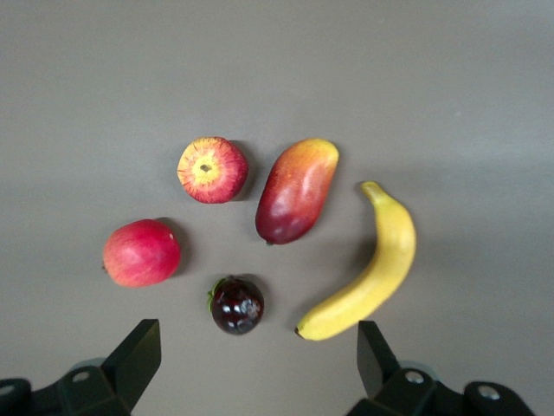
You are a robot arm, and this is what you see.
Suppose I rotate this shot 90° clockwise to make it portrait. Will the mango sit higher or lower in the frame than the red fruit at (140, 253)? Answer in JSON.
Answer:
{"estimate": "lower"}
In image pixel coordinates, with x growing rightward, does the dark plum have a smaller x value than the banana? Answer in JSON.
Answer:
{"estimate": "yes"}
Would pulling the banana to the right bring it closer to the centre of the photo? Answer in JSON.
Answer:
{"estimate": "no"}
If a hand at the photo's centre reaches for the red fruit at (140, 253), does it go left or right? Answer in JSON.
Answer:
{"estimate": "left"}
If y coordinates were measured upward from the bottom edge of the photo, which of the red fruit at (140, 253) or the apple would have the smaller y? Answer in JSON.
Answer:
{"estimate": "the red fruit"}
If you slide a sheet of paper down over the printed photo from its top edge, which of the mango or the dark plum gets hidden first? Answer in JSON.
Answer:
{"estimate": "the mango"}
